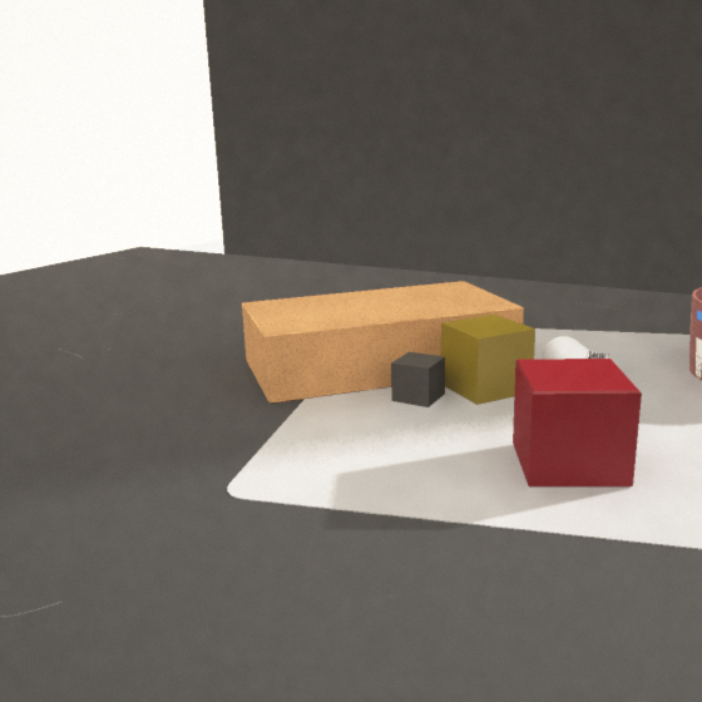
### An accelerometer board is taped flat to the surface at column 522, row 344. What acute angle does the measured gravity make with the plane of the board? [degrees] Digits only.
0

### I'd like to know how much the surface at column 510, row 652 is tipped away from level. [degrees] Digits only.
0

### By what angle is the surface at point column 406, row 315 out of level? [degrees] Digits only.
2

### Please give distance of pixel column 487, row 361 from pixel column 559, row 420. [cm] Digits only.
11.9

